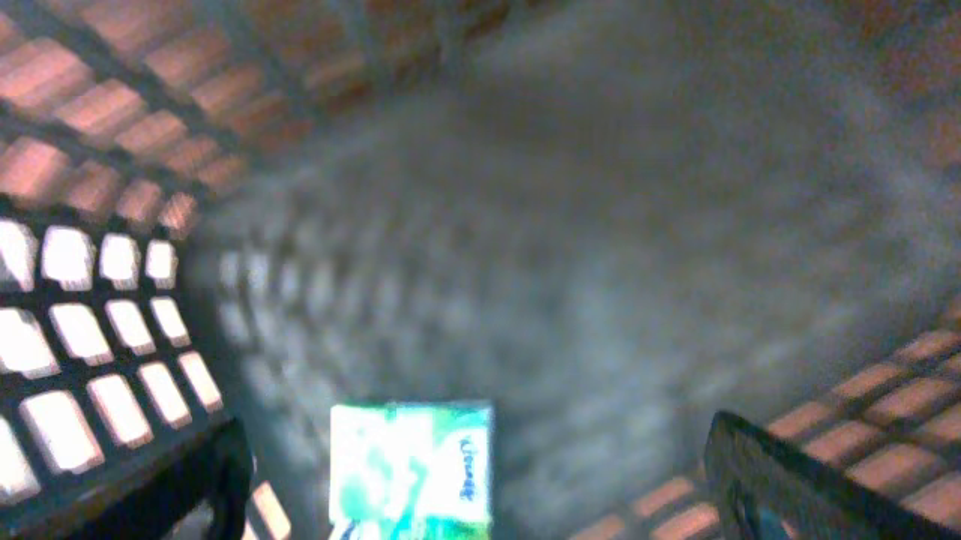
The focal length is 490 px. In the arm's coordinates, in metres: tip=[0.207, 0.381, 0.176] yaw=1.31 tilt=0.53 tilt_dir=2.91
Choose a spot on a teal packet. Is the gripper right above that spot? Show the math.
Teal packet: at (412, 467)
Going straight down, the gripper lands at: (485, 359)
Gap right in the image ≈ -0.033 m
Gap up in the image ≈ -0.045 m
Image right, in the arm's axes = (cos(yaw), sin(yaw)) = (cos(1.31), sin(1.31)) = (0.258, 0.966)
Image up, in the arm's axes = (-sin(yaw), cos(yaw)) = (-0.966, 0.258)
Move = gap right × image right + gap up × image up = -0.033 × (0.258, 0.966) + (-0.045) × (-0.966, 0.258) = (0.035, -0.043) m
Target = tip + move = (0.207, 0.381) + (0.035, -0.043) = (0.242, 0.338) m
Length of the move = √(0.035² + (-0.043)²) = 0.055 m
Lined up (within 0.02 m)? 0.055 ≥ 0.02, so no
